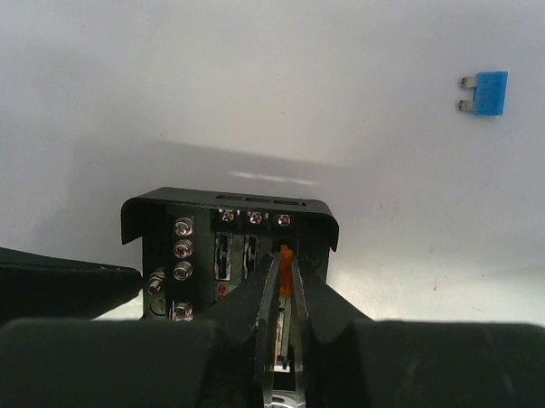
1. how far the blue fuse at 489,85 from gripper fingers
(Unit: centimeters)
Approx. 12.0 cm
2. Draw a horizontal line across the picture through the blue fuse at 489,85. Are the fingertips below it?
Yes
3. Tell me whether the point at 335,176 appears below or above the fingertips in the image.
Above
